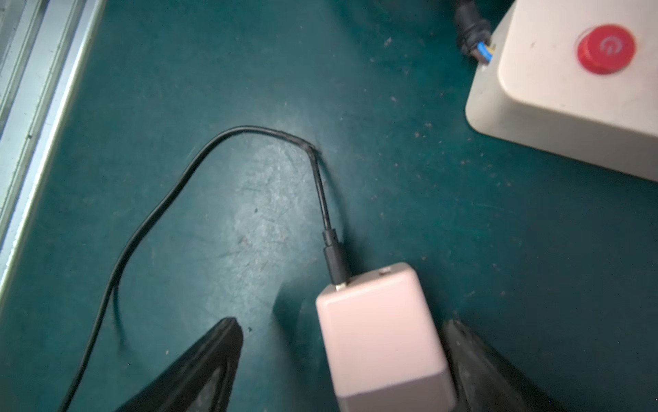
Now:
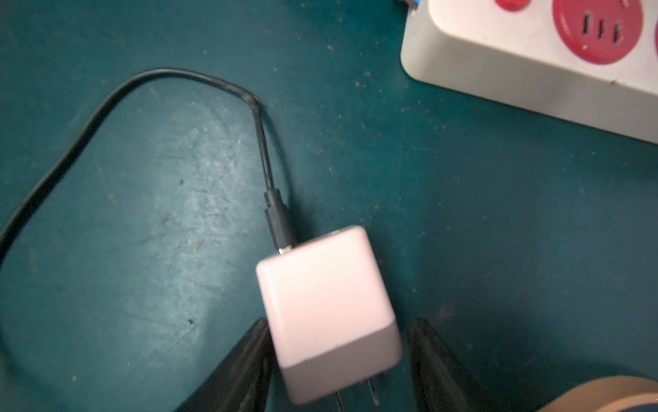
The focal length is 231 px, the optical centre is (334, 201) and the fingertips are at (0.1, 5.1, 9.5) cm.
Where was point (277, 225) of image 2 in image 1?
[333, 263]
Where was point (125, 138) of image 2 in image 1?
[220, 170]
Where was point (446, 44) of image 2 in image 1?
[515, 108]
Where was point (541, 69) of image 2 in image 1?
[638, 138]
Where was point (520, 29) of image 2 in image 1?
[611, 95]
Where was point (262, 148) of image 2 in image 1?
[322, 191]
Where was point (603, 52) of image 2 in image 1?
out of view
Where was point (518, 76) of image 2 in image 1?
[607, 142]
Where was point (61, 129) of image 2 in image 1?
[180, 161]
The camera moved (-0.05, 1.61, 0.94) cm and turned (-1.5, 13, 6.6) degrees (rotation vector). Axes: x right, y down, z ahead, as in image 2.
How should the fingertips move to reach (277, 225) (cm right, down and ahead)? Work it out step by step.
Match in image 1: (333, 263)
Lens distortion: small, but non-square pixels can throw off triangulation
Depth by eye ≈ 8.8 cm
Right of the camera = (x − centre x) × depth / focal length = (277 − 334) × 8.8 / 231 = -2.2 cm
Down from the camera = (y − centre y) × depth / focal length = (225 − 201) × 8.8 / 231 = 0.9 cm
From the fingertips = (right, down, depth) − fingertips = (-2.2, 0.9, 8.8) − (0.1, 5.1, 9.5) = (-2.3, -4.2, -0.7) cm
Would the fingertips close on that exact spot? no
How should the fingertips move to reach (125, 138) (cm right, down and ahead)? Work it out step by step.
Match in image 1: (220, 170)
Lens distortion: small
Without the rotation = (220, 170) rotated by (1.5, -13, -6.6) degrees = (141, 177)
Shift in y = 177 − 138 = 39 px
Pixels from centre = 177 − 201 = -24 px
Depth = (focal length × move down − pixels from centre × move ahead) / shift = (231 × 1.61 − (-24) × 0.94) / 39 = (371.91 − (-22.56)) / 39 = 394.47 / 39 = 10.1 cm
Right of the camera ≈ -9.2 cm
Down from the camera ≈ -2.6 cm
From the fingertips = (right, down, depth) − fingertips = (-9.2, -2.6, 10.1) − (0.1, 5.1, 9.5) = (-9.3, -7.7, 0.6) cm
Would the fingertips close on that exact spot? no
